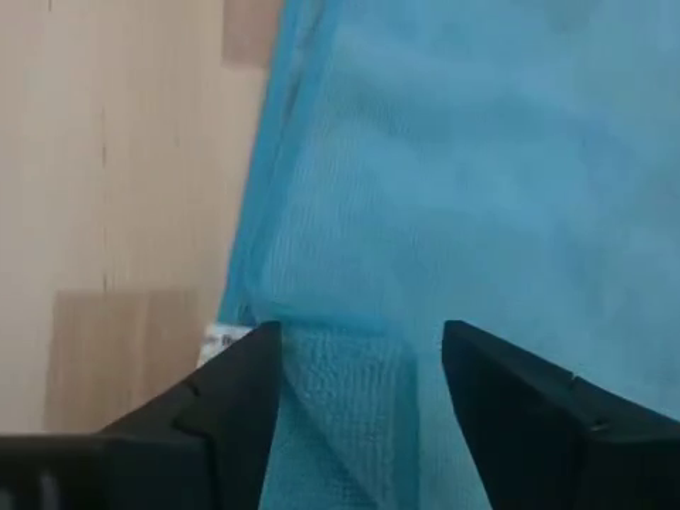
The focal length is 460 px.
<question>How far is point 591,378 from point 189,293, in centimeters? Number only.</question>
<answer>12.5</answer>
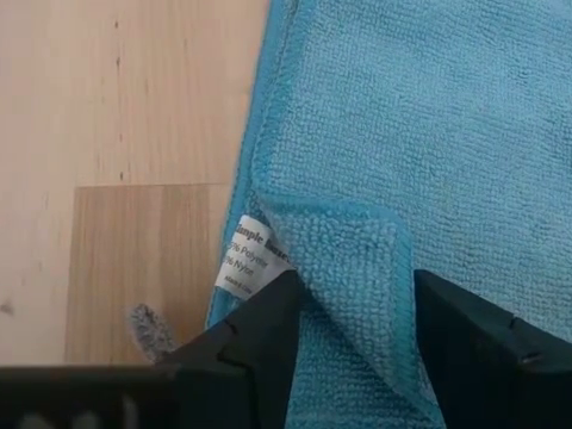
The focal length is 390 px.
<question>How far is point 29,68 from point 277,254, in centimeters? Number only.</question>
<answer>9.5</answer>
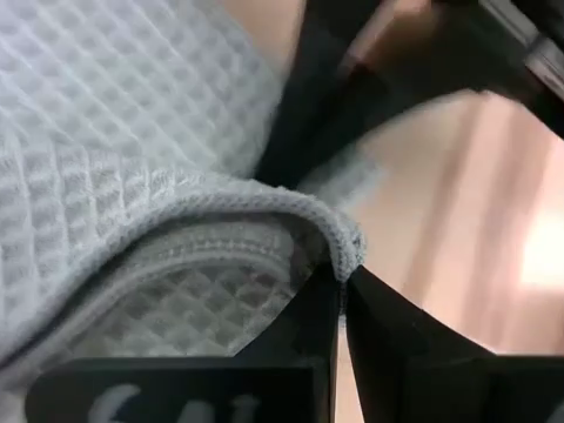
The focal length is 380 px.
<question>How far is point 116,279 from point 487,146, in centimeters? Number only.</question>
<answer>16.1</answer>
